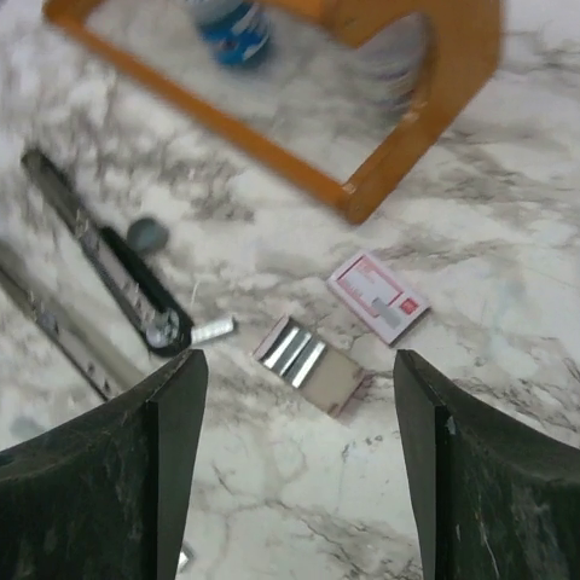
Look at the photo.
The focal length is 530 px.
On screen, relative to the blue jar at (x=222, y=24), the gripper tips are lower.
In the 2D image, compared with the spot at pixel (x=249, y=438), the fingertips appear higher.
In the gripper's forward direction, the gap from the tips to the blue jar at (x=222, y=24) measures 15.7 inches.
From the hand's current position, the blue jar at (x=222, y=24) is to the left.
